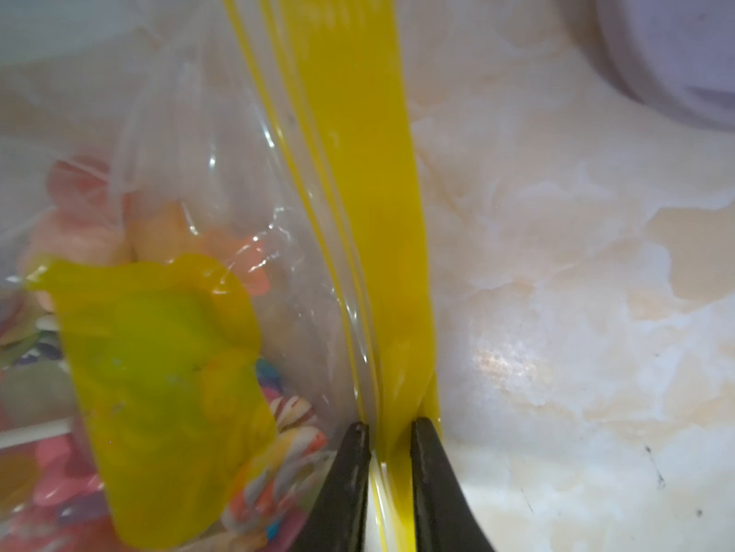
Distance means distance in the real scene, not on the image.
The distance from the point at 448,181 to the point at 462,63 is 1.0 inches.
The distance between the lens and the point at 462,63 is 2.8 inches.
From the lens, the point at 656,398 is about 3.5 inches away.
Along the camera's viewing axis, the point at 483,359 is 3.5 inches out.
